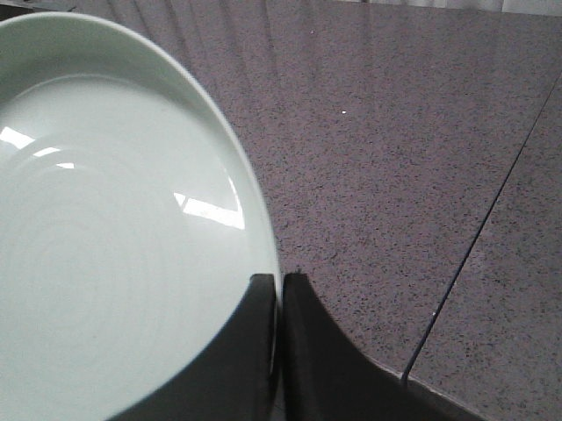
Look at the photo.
<question>From the camera, how far is point x=237, y=370? [centimeters] Return JSON.</question>
<answer>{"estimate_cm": 7.1}</answer>
<question>Estimate the distance between the camera and point x=333, y=312. [centimeters] Return JSON.</question>
<answer>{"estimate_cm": 37.0}</answer>
<question>How far into the scene is point x=494, y=408, counting from the camera? [centimeters] Return JSON.</question>
<answer>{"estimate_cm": 29.7}</answer>
<question>Tell me the distance from the viewpoint to point x=115, y=53. [centimeters] Return JSON.</question>
<answer>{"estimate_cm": 14.0}</answer>
<question>between point x=417, y=267 and point x=47, y=382 which is further from camera
Return JSON.</question>
<answer>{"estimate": "point x=417, y=267"}</answer>
